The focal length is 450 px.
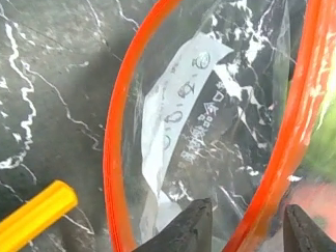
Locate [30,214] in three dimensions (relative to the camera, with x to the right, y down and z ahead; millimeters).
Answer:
(-71, 47, 250)

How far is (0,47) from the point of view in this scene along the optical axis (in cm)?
26.4

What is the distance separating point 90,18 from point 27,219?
0.396 feet

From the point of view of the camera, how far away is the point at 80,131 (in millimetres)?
277

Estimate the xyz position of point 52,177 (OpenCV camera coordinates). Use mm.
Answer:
(-64, 30, 270)

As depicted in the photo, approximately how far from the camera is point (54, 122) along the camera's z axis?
272 millimetres

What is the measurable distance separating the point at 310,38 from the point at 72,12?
181mm

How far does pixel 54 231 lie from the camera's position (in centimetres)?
26.9

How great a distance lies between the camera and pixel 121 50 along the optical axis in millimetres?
288

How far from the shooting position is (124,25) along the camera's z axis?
0.950 ft

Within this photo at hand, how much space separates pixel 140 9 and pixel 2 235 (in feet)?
0.50

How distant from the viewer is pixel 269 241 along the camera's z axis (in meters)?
0.15

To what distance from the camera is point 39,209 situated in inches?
9.88

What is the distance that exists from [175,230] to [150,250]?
0.048ft

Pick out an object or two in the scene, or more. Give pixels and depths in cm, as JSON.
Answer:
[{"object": "orange zip strip", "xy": [309, 89], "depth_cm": 12.9}]
